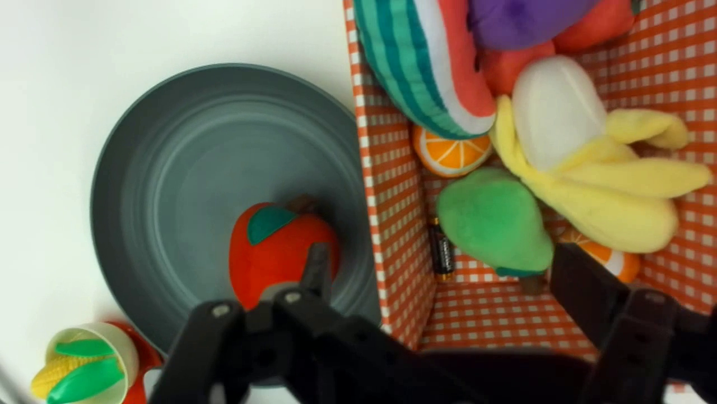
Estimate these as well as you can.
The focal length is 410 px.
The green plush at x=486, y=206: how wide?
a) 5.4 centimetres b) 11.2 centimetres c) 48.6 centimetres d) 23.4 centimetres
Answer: a)
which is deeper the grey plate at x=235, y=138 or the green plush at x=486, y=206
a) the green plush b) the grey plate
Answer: b)
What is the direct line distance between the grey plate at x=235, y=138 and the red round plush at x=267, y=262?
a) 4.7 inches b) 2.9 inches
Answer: a)
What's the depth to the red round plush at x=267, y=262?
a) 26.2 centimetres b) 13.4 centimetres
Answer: a)
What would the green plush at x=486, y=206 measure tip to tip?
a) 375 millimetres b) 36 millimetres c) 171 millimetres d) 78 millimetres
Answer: d)
